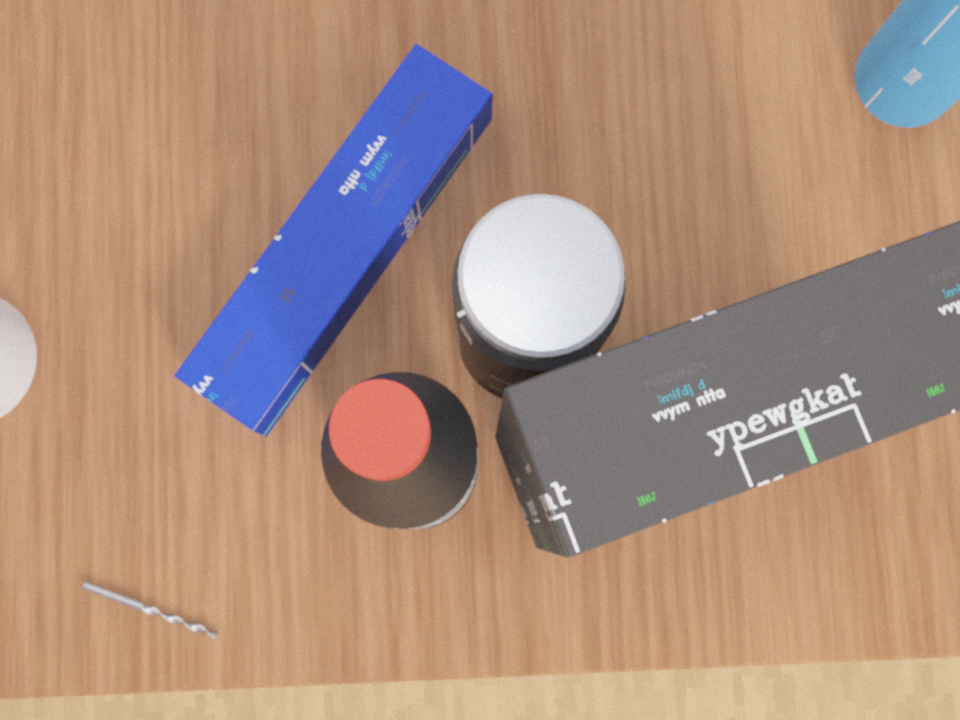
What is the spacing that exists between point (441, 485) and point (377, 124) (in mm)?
219

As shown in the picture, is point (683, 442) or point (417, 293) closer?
point (683, 442)

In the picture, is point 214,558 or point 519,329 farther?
point 214,558

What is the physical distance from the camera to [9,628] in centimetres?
56.9

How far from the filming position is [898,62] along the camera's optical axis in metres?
0.552

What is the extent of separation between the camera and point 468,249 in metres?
0.447

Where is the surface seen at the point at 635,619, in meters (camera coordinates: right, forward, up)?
(0.076, 0.570, -0.127)

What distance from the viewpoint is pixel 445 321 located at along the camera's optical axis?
591 millimetres

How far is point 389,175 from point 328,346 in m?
0.091

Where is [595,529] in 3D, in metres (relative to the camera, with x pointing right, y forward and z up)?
(0.037, 0.370, -0.054)

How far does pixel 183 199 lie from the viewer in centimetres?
60.0

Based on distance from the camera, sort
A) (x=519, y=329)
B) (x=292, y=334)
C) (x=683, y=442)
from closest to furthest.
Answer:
1. (x=683, y=442)
2. (x=519, y=329)
3. (x=292, y=334)

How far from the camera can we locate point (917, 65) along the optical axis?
1.771 ft

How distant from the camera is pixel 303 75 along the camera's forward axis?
0.610m

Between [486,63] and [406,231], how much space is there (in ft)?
0.340

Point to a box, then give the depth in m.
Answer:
(338, 241), 0.558 m

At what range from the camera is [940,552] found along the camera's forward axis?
57.5 cm

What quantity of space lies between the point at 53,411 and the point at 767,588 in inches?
14.41
